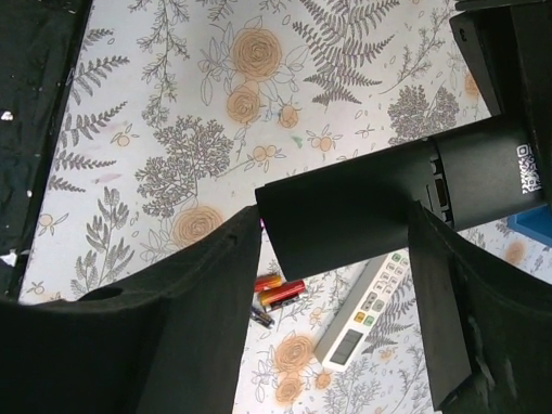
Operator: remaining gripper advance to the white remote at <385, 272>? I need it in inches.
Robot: The approach-axis offset between the TCP and the white remote at <385, 272> is 4.2 in.
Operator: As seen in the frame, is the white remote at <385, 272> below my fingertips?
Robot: Yes.
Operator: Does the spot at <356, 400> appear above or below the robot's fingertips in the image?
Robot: In the image, the spot at <356, 400> is below the robot's fingertips.
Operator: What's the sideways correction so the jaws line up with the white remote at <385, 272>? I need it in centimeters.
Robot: The sideways correction needed to align the end effector with the white remote at <385, 272> is 4.8 cm to the right.
